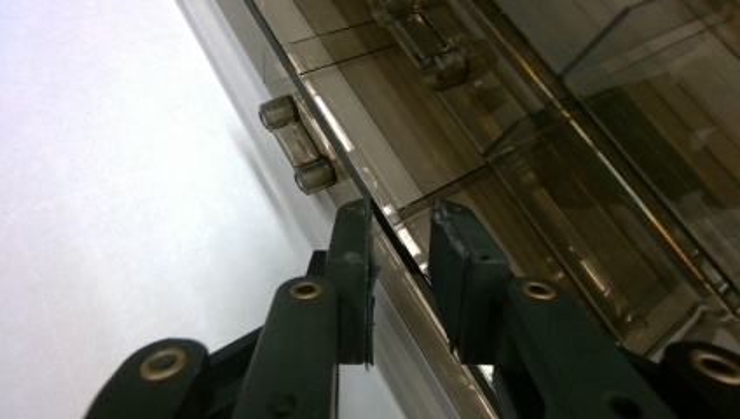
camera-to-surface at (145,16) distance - 15.4 cm
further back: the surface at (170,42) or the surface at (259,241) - The surface at (170,42)
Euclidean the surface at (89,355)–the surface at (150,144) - 6.9 cm
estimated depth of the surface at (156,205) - 12.3 cm
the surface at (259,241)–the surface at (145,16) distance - 11.0 cm
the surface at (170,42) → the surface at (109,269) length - 9.4 cm
